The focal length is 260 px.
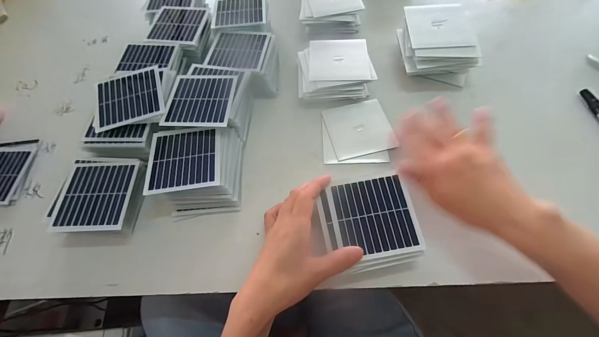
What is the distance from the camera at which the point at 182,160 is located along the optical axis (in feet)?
1.078

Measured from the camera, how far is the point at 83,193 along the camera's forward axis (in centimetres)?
34.6

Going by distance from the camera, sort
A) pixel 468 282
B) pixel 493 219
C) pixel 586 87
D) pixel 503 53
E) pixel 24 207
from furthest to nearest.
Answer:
1. pixel 503 53
2. pixel 586 87
3. pixel 24 207
4. pixel 468 282
5. pixel 493 219

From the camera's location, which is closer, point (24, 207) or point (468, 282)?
point (468, 282)

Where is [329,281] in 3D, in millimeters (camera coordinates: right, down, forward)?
(35, 132, 305)

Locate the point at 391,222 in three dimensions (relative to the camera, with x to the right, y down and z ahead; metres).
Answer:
(0.099, 0.058, 0.281)

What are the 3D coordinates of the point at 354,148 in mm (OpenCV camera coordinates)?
(77, -28, 368)

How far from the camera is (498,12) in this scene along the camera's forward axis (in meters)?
0.497

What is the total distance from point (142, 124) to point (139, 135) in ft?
0.053

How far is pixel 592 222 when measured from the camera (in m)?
0.376

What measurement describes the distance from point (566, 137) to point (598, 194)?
90 mm

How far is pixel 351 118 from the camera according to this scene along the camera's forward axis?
0.393 m

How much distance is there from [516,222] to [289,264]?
210 millimetres

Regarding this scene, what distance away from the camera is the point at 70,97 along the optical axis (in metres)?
0.451

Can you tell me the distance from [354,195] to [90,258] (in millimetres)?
329

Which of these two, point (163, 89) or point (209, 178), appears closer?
point (209, 178)

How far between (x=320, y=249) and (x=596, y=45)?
60.6cm

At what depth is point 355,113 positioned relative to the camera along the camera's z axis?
395mm

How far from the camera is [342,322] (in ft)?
1.524

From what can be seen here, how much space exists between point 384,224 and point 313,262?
0.088 metres

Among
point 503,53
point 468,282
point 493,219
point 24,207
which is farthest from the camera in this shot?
point 503,53

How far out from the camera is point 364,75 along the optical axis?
38.4 cm

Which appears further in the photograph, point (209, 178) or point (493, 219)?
point (209, 178)
